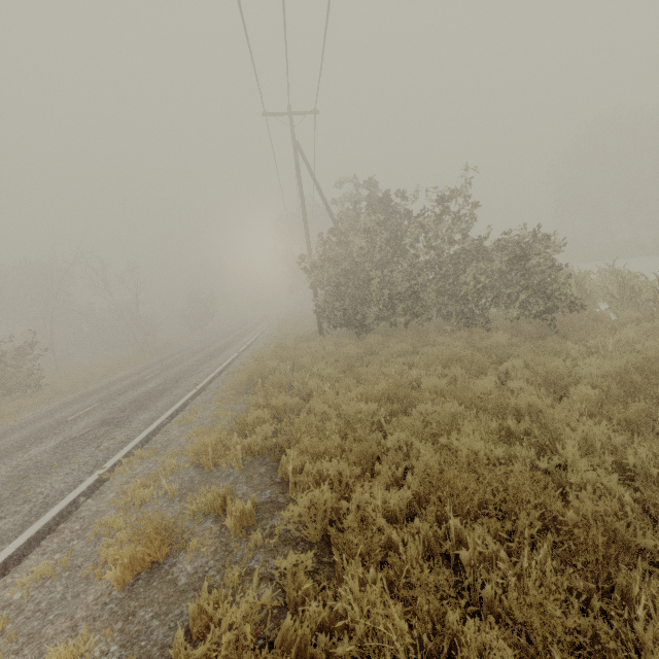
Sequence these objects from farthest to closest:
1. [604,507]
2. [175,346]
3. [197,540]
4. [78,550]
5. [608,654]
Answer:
1. [175,346]
2. [78,550]
3. [197,540]
4. [604,507]
5. [608,654]

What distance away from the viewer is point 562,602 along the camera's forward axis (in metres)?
2.45

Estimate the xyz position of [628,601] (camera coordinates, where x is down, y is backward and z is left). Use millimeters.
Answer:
(2012, -2434, -2209)

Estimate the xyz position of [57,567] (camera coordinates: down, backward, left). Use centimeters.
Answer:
(292, -404, 334)

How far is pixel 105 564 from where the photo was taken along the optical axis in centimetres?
393

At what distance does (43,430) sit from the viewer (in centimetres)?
955

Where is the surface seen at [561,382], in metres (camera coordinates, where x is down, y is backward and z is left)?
(1.01, -6.25, -4.41)

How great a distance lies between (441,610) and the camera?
8.39ft

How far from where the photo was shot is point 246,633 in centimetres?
231

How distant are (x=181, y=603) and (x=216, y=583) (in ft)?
1.10

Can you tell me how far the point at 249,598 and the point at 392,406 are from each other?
4.61 m

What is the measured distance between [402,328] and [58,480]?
12395 millimetres

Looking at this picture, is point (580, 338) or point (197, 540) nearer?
point (197, 540)

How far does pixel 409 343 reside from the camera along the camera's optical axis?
10.7m

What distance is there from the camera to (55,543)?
4504mm

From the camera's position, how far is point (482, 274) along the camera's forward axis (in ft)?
36.8

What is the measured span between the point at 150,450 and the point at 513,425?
22.8ft

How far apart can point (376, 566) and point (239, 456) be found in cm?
308

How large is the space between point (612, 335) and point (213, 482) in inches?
375

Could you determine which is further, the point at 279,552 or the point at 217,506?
the point at 217,506

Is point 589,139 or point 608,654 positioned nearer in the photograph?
point 608,654

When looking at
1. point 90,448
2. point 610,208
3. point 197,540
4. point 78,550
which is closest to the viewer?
point 197,540

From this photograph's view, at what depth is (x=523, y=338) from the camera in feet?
32.0
